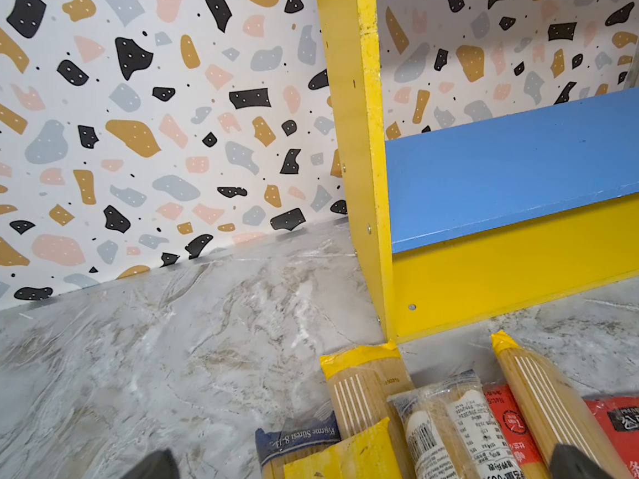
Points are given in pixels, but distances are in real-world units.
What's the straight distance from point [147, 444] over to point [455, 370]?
approx. 33.1 cm
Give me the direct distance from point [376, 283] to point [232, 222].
approx. 30.9 cm
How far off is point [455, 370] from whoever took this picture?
approx. 38.6 cm
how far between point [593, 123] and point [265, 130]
approx. 44.7 cm
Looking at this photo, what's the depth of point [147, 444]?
approx. 39.9 cm
